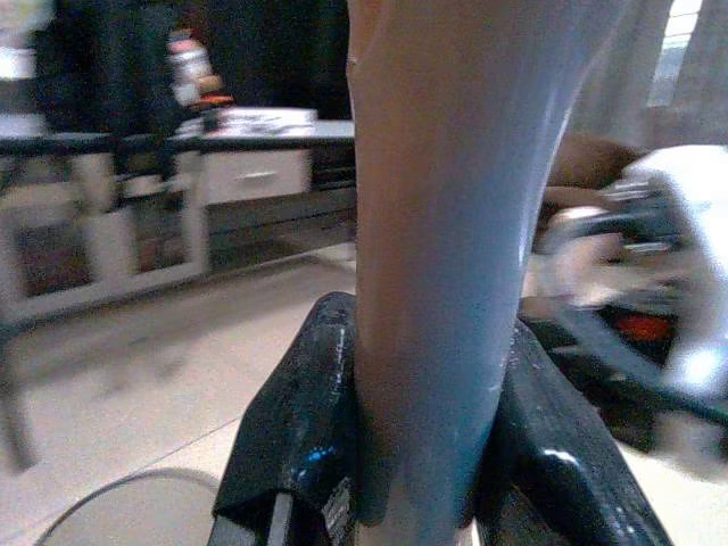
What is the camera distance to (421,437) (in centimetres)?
6.2

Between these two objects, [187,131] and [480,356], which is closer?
[480,356]

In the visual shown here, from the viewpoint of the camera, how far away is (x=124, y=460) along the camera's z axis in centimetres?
93.7

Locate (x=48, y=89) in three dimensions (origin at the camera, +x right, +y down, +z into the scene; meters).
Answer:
(-0.575, -0.330, 0.827)

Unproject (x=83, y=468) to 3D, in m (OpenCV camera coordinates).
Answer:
(-0.567, 0.396, 0.917)

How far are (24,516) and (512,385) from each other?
3.575 ft

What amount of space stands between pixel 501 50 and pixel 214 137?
3.386 feet

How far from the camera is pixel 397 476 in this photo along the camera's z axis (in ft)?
0.21

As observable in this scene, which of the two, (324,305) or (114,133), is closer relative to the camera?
(324,305)

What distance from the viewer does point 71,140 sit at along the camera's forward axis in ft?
2.70

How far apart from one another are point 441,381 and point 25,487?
112.4cm

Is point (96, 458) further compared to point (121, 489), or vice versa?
point (96, 458)

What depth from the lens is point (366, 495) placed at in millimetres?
67

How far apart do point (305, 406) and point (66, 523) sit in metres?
0.75

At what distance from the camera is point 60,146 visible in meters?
0.82

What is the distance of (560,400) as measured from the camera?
56 millimetres

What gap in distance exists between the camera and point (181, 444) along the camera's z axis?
38.67 inches

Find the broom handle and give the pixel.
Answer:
(449, 251)
